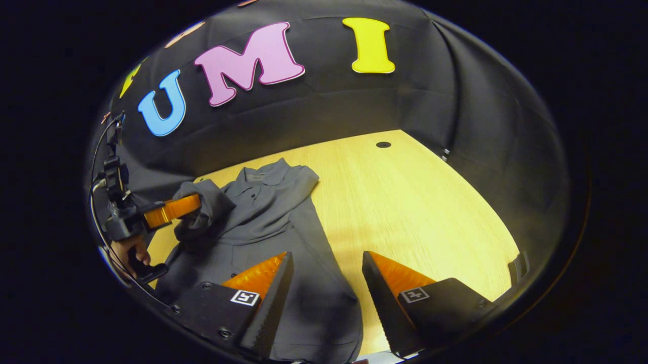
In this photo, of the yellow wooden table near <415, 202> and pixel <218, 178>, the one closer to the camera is the yellow wooden table near <415, 202>.
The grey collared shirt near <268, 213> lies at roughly 349 mm from the camera.
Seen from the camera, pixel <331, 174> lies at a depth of 466 mm.
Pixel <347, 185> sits 407 mm from the camera.
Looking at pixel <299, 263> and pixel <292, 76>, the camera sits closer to pixel <299, 263>.
